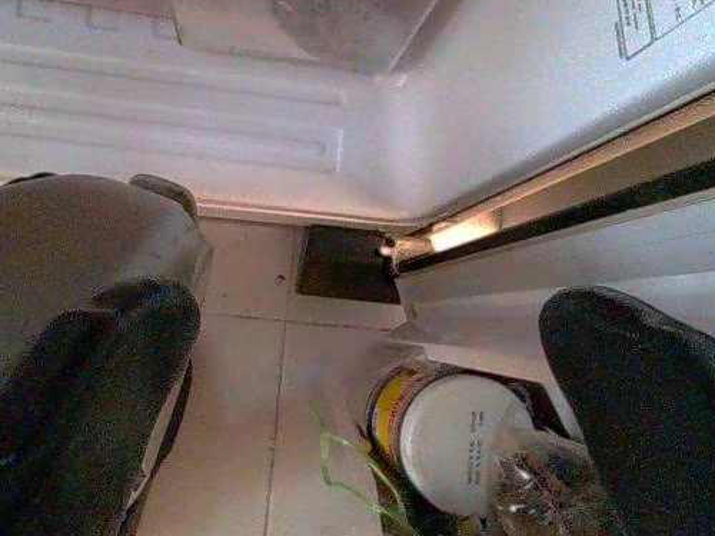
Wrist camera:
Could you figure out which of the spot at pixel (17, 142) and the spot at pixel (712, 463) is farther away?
spot at pixel (17, 142)

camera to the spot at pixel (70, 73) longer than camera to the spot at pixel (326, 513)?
no

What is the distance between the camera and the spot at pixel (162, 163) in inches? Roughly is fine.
16

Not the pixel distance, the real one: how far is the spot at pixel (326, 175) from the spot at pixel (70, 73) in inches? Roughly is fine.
7

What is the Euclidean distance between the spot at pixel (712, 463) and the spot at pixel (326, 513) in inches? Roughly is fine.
20

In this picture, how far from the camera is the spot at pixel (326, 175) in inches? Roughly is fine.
17

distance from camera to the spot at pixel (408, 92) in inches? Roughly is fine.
16

